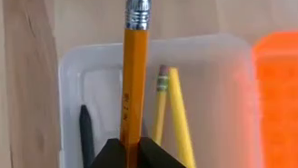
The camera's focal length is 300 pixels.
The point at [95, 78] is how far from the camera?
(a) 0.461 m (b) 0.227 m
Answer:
(b)
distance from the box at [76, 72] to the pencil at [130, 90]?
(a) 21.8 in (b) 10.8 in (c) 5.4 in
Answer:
(c)
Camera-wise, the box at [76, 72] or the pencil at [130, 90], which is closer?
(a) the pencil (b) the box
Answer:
(a)
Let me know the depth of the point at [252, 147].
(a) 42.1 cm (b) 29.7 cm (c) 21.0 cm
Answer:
(c)
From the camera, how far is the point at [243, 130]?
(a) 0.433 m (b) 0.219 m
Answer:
(b)
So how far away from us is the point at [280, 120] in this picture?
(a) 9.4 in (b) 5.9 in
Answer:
(a)
